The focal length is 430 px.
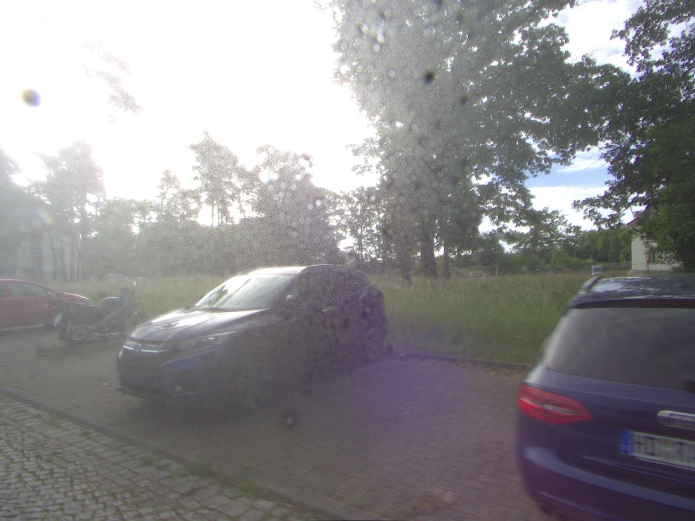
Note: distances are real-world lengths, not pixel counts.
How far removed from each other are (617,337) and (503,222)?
3116cm

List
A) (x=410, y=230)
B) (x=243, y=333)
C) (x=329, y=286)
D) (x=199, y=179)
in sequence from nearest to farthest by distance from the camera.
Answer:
1. (x=243, y=333)
2. (x=329, y=286)
3. (x=410, y=230)
4. (x=199, y=179)

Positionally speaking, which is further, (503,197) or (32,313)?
(503,197)

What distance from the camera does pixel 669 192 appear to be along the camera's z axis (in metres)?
37.5

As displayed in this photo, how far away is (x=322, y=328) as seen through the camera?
5.67m

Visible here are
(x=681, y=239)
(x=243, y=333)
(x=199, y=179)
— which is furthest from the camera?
(x=199, y=179)

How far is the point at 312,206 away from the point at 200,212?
29149 millimetres

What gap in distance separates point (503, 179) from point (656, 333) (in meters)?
27.6

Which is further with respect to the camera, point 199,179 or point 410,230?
point 199,179

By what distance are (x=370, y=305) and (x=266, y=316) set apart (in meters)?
2.22

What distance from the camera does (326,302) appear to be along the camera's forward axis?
6.00 m

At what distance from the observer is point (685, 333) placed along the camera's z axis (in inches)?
99.0

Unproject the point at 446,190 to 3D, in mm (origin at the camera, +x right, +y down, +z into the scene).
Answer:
(7081, -4832, 30550)

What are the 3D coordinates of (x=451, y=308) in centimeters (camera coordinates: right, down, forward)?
(204, 91, 832)

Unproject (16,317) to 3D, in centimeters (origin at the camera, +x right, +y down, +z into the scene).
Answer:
(-886, 148, 1151)

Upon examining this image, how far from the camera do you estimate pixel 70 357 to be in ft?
26.8

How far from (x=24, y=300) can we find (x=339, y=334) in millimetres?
10370

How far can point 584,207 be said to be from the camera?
19.3 metres

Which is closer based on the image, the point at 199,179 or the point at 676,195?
the point at 676,195

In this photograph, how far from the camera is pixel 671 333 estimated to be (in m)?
2.51

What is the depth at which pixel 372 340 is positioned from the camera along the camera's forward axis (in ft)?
22.4

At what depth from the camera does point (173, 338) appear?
14.5ft

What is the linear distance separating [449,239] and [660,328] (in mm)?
29850
